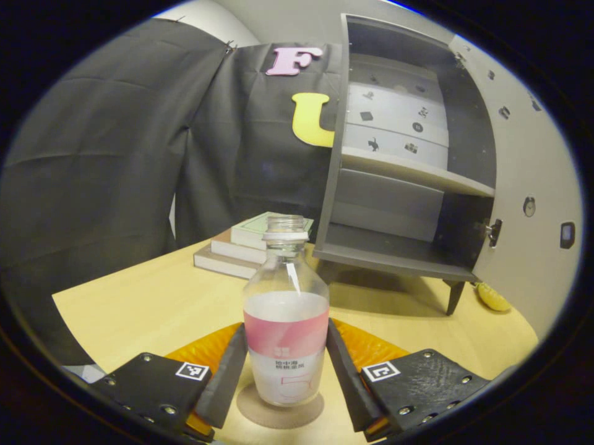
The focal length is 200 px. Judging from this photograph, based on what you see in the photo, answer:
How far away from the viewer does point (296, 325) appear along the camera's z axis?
0.102 m

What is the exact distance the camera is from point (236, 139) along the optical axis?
0.841m

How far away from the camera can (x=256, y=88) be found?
0.775 meters

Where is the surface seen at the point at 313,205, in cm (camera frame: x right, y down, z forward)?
(6.9, -8.0, 81.7)

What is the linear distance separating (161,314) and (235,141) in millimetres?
865

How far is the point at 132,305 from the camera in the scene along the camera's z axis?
0.250 m

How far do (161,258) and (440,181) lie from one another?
2.477 feet

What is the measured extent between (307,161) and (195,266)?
620 mm

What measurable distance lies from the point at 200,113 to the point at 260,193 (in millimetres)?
635

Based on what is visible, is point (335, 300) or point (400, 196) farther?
point (400, 196)

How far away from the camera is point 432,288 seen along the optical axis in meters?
0.474

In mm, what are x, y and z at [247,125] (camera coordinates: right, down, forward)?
(-231, -530, 817)

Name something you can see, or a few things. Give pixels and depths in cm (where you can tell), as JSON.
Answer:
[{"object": "grey cabinet", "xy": [400, 253], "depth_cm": 39.1}, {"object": "round brown coaster", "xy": [280, 411]}, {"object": "clear bottle", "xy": [286, 321]}]

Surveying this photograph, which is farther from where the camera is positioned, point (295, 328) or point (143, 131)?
point (143, 131)

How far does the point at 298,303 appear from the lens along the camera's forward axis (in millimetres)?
108

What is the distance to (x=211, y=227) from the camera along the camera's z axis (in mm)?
972

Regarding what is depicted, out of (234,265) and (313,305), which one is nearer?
(313,305)

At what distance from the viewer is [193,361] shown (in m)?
0.072
